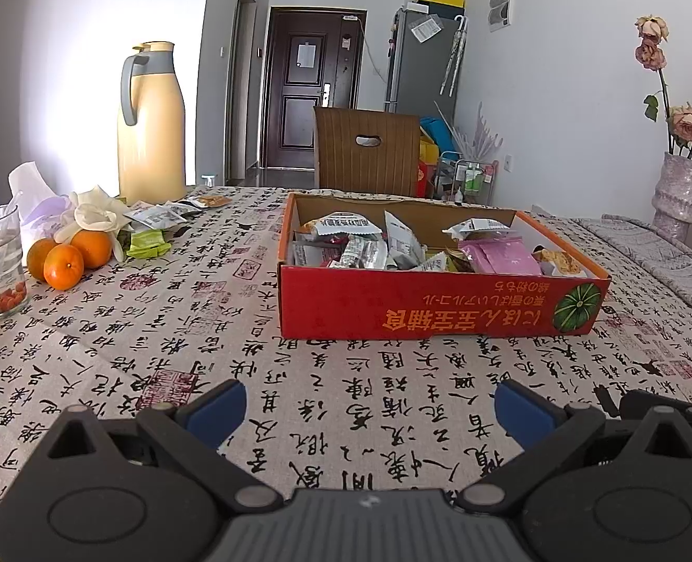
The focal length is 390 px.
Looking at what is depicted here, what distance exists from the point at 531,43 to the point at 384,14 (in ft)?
10.43

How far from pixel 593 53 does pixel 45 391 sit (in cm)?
178.9

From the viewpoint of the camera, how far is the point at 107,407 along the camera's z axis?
23.4 cm

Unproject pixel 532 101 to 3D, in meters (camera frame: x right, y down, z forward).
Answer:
(0.935, -0.924, 1.678)

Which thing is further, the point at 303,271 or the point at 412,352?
the point at 412,352

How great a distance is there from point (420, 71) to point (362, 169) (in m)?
2.10

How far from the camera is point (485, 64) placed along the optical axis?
2.27 metres

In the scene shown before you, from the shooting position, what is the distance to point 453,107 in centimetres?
297.7

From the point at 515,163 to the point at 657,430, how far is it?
2135 mm

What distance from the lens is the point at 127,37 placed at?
7.212 ft

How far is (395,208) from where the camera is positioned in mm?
520

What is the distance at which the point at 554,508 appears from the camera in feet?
0.16

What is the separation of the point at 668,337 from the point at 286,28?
16.701 feet

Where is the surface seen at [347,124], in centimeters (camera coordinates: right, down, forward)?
(0.0, -54.5, 128.3)

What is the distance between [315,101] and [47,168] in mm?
3242

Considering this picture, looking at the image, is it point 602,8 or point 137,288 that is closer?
point 137,288

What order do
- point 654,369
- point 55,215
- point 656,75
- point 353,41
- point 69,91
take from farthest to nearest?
point 353,41 → point 69,91 → point 656,75 → point 55,215 → point 654,369

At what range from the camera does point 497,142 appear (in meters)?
2.14

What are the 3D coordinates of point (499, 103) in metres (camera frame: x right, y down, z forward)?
(0.926, -1.101, 2.100)

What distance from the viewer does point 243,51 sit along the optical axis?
353.1 cm

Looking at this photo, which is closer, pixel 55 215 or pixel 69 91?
pixel 55 215

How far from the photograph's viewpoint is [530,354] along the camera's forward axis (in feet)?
1.10

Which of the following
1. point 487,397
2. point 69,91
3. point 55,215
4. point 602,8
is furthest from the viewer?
point 69,91
